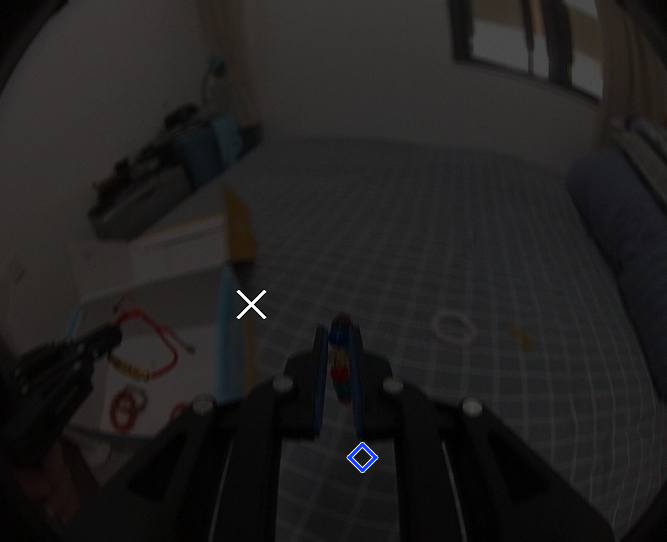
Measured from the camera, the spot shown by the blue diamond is 23.8 cm away.
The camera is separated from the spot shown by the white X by 43.2 cm.
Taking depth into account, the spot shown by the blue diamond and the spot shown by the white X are 30.9 cm apart.
